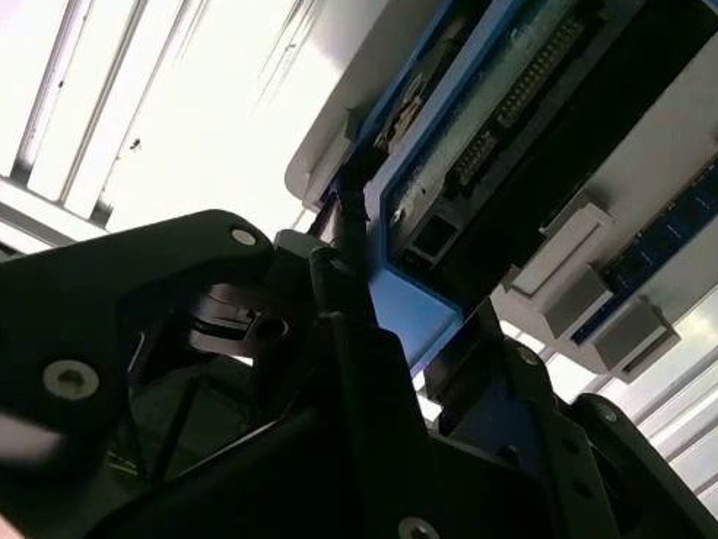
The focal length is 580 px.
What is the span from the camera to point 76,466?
6.3cm

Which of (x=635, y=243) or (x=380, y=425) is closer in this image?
(x=380, y=425)

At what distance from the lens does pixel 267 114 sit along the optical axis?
0.858 feet

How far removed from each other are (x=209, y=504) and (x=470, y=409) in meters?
0.07

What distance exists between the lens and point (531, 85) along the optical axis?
0.332ft

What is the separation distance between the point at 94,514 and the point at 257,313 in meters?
0.05

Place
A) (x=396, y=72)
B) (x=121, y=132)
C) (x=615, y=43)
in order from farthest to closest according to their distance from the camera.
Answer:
(x=121, y=132) → (x=396, y=72) → (x=615, y=43)

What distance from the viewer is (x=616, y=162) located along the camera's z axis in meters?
0.26

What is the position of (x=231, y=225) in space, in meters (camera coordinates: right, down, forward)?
(-0.024, -0.008, 0.107)

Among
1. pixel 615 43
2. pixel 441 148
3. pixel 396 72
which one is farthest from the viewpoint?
pixel 396 72

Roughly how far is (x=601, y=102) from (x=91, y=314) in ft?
0.28

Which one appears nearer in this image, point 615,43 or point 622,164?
point 615,43

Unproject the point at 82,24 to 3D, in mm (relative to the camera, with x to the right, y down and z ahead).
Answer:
(-116, -103, 245)

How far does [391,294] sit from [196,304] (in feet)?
0.12

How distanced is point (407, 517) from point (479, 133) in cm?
7.0

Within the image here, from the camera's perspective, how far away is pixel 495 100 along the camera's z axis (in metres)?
0.11

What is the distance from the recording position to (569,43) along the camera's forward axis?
96 millimetres

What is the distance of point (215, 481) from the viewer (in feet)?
0.22

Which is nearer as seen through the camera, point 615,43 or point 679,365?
point 615,43

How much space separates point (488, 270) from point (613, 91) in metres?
0.04

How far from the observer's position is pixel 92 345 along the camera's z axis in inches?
2.76

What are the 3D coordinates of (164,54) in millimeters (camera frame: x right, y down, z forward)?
(-83, -91, 250)

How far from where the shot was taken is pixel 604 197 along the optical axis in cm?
26.7
